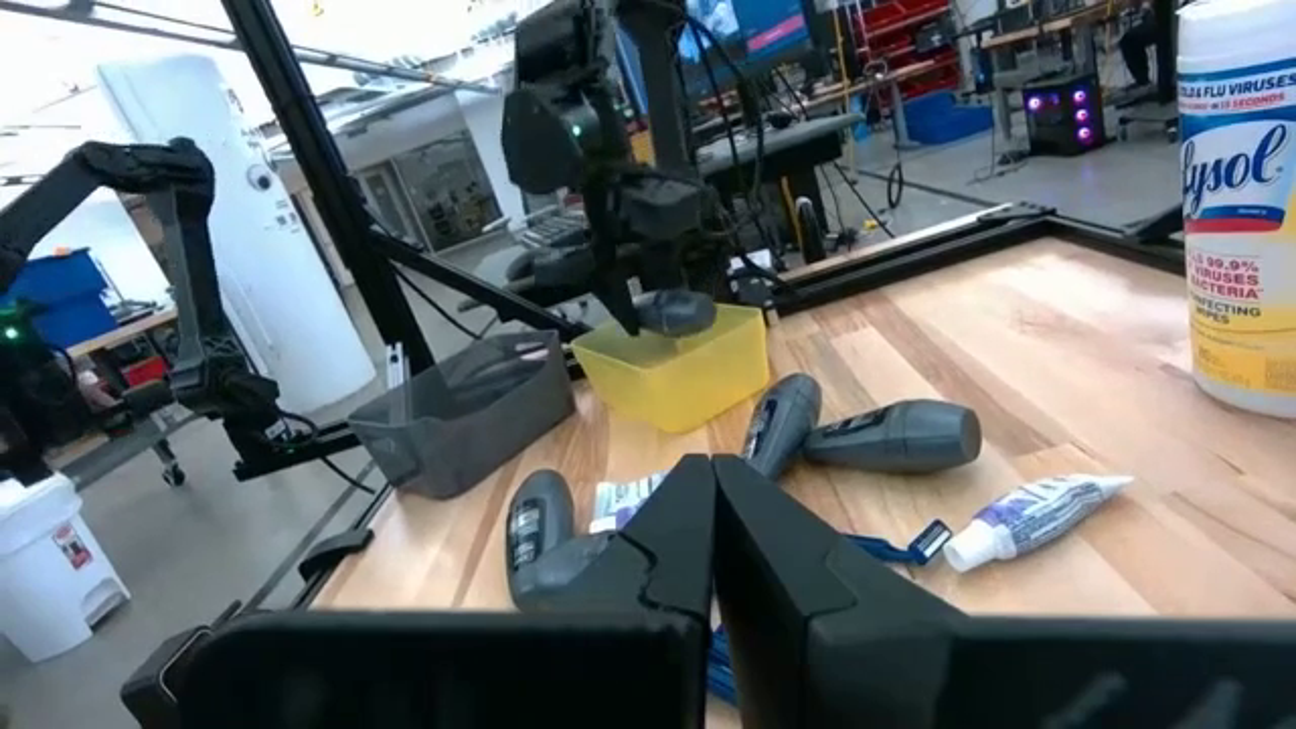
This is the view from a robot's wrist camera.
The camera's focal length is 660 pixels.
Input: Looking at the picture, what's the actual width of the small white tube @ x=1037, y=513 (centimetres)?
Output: 2.8 cm
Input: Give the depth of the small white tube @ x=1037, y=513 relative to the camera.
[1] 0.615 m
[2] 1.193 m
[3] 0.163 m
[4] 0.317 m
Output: 4
